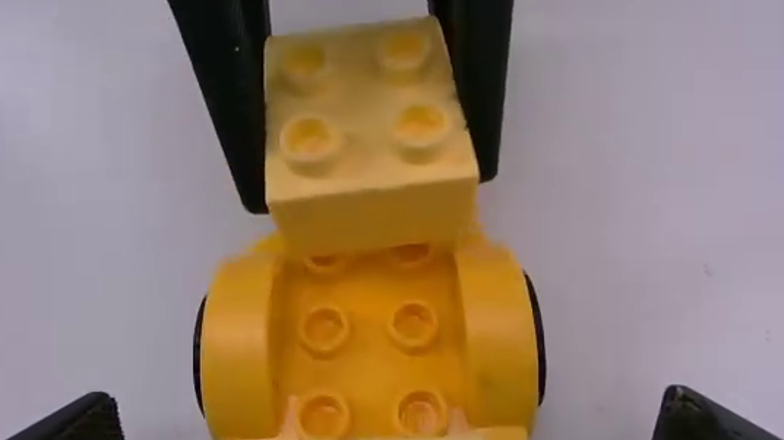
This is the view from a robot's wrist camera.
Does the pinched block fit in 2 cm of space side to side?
no
